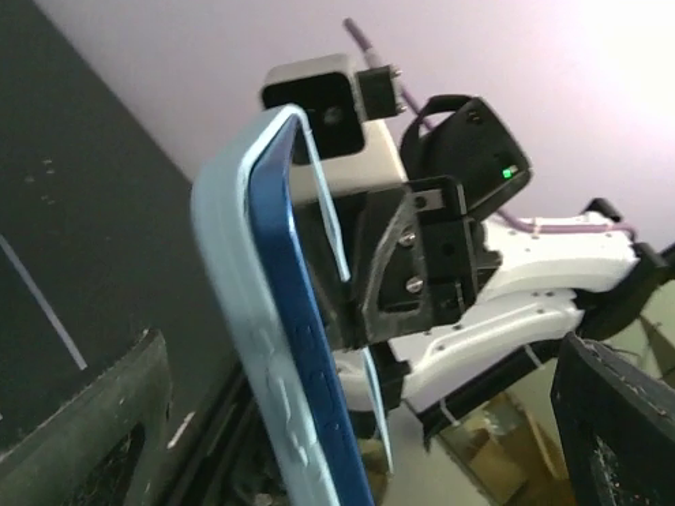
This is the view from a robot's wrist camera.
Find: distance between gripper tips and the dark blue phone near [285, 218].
Around 31 mm.
